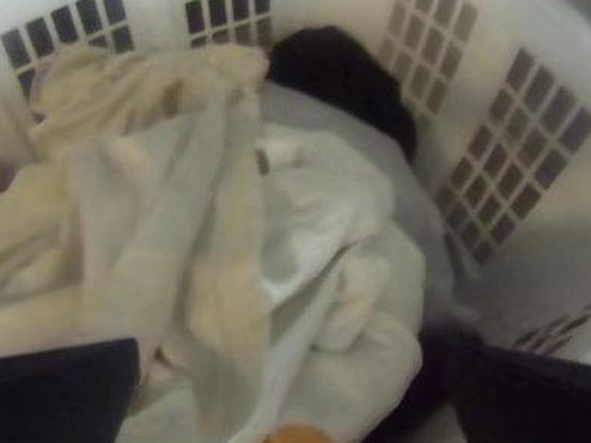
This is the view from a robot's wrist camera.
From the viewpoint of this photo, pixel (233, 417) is 0.19 m away.
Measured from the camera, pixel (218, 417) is 0.19 m away.
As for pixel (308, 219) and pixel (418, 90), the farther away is pixel (418, 90).
